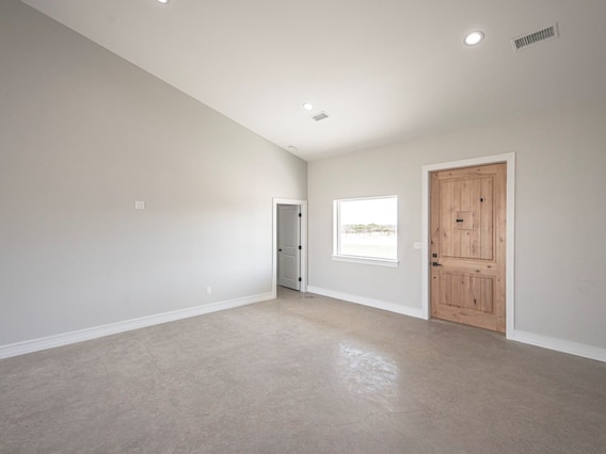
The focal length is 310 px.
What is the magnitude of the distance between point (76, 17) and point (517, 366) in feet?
20.6

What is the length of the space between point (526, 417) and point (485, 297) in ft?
6.91

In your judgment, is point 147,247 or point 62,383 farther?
point 147,247

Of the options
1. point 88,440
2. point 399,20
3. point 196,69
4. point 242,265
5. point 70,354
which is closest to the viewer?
point 88,440

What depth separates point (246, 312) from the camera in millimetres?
5131

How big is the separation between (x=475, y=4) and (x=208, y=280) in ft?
15.7

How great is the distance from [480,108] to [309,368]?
363cm

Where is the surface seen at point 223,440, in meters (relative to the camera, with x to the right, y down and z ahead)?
(-0.54, 1.45, 2.09)

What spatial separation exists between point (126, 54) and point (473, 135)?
15.8 ft

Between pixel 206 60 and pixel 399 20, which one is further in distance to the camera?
pixel 206 60

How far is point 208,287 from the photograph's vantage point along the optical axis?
5.13 metres

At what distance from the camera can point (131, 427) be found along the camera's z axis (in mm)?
2224

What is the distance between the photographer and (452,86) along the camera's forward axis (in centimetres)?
350

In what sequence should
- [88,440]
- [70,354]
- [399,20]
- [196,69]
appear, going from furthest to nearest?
[196,69]
[70,354]
[399,20]
[88,440]

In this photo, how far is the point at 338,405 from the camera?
2.50 m

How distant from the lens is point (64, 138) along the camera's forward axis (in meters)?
3.77

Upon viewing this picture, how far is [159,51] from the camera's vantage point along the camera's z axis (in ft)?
12.8

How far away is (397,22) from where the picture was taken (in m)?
2.80

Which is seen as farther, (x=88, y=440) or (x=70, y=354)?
(x=70, y=354)

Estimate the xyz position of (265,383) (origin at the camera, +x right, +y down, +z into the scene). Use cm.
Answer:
(-35, 145, 286)

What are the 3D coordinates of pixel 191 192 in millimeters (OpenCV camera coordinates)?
(-1785, -553, 4904)

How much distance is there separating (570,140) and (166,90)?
528 cm

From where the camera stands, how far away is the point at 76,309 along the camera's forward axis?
3.88 m
